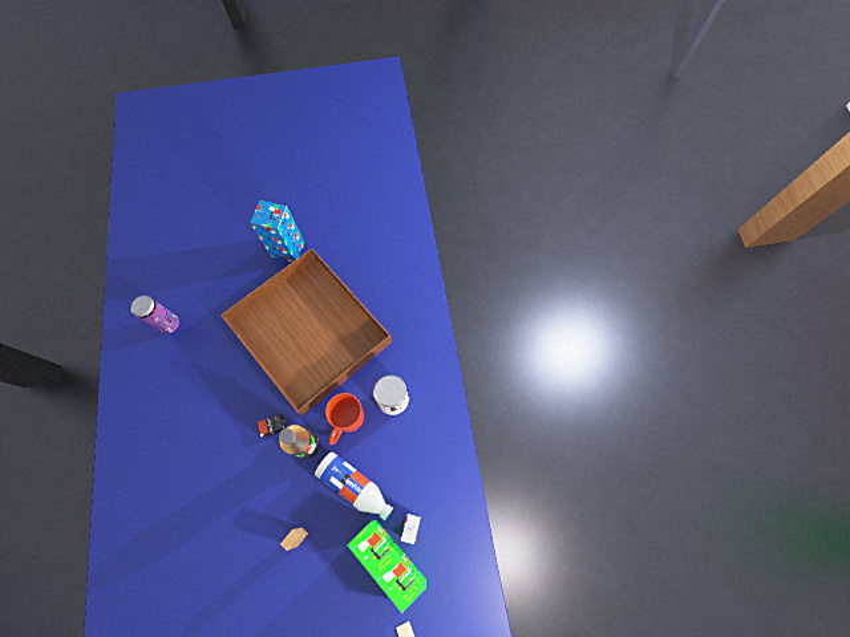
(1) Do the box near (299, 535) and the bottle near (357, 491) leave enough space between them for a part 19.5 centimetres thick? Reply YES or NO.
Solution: NO
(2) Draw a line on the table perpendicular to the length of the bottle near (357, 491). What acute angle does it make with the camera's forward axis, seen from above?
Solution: 36°
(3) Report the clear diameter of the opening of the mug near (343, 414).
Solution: 7.6 centimetres
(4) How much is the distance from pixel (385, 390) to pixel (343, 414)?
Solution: 15.8 centimetres
